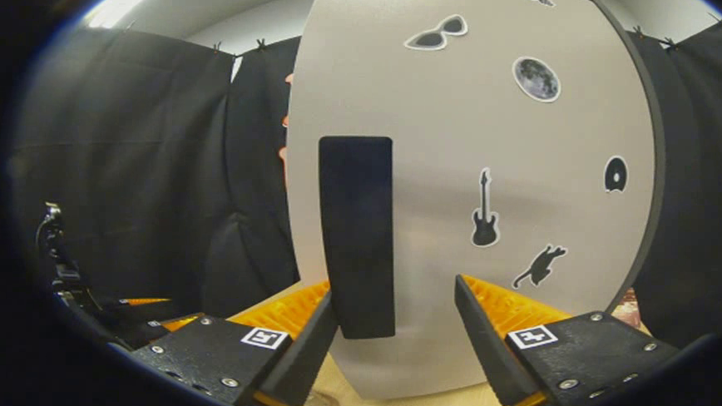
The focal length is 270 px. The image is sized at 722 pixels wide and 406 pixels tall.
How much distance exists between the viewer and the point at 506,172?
0.148 metres

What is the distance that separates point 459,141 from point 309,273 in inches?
5.18

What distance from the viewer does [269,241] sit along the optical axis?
849mm

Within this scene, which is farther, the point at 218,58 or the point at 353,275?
the point at 218,58

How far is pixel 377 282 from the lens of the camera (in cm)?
12.9

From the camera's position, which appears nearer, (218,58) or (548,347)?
(548,347)

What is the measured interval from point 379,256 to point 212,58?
104.6 centimetres

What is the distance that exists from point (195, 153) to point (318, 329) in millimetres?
846

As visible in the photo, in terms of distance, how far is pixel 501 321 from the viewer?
0.087 meters

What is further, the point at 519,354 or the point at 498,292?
the point at 498,292

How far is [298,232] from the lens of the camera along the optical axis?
160 millimetres

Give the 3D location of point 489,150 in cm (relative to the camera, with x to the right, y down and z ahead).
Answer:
(7.8, -3.6, 14.6)

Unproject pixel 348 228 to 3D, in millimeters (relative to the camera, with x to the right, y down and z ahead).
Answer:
(-6, 13, 122)

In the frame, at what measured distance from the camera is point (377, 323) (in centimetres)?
13.5

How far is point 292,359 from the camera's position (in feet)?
0.235

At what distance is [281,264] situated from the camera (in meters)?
0.858

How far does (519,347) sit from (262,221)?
2.846 ft

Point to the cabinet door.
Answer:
(474,189)
